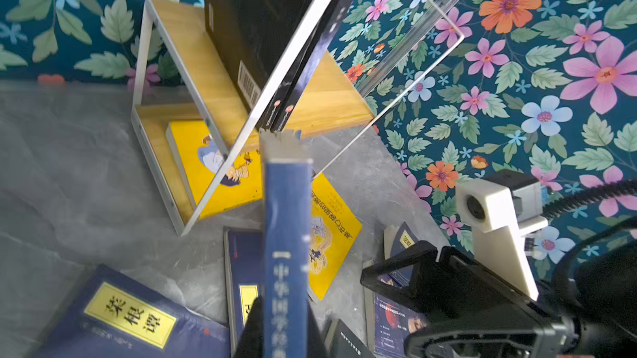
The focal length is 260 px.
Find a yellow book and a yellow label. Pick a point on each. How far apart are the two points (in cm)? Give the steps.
Yellow book: at (197, 155), depth ≈ 40.1 cm
Yellow label: at (115, 308), depth ≈ 28.9 cm
Offset across the image ≈ 16.7 cm
Depth offset = 40.1 - 28.9 = 11.2 cm
Distance = √(offset across the image² + depth offset²) = √(16.7² + 11.2²) = 20.1 cm
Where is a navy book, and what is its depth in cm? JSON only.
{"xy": [128, 342], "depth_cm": 28.4}
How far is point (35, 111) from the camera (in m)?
0.370
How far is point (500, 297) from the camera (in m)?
0.196
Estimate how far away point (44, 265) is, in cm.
29.1
